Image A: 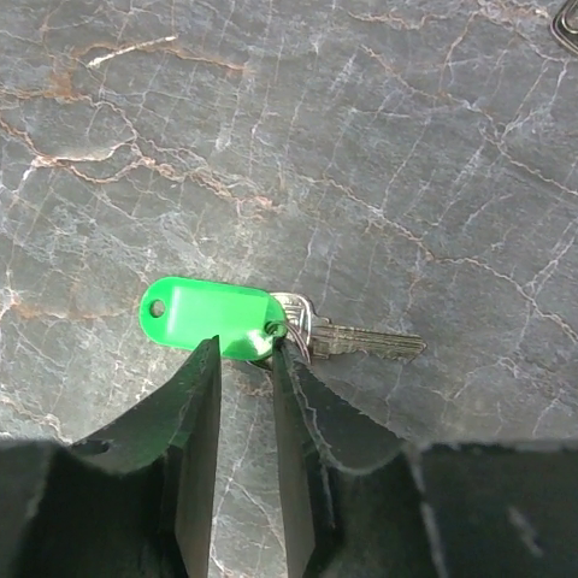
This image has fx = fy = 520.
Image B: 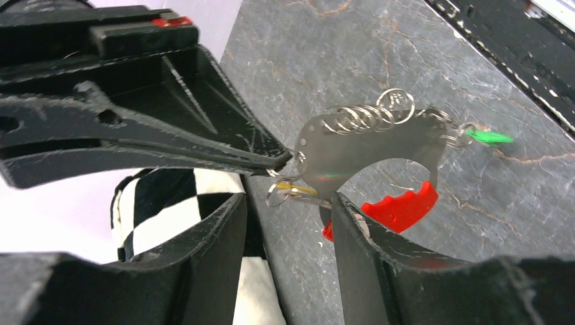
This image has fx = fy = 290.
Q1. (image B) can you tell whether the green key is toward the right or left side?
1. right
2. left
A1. 1

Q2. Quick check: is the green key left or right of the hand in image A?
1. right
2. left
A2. 2

